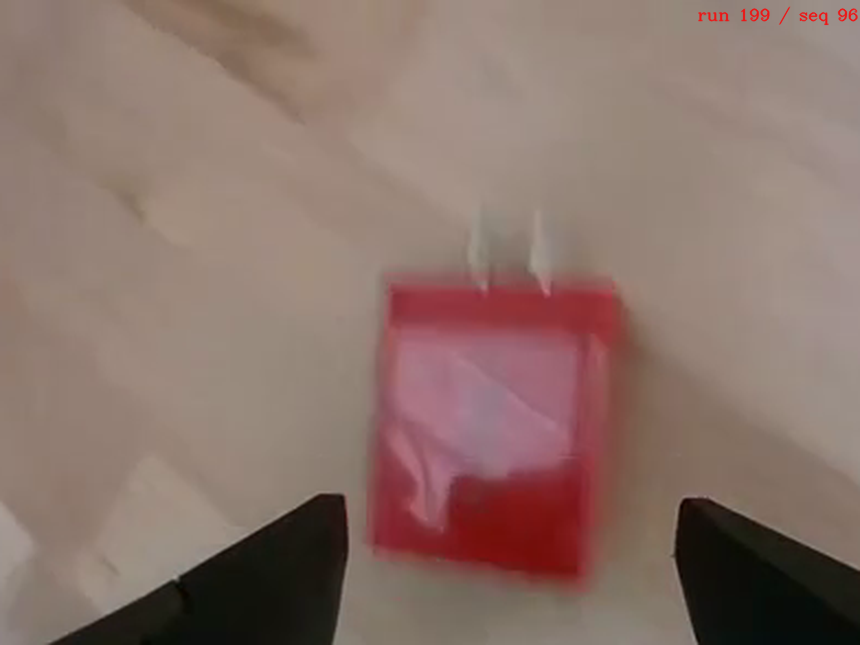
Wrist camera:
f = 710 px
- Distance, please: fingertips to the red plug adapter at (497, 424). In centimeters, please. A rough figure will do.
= 3
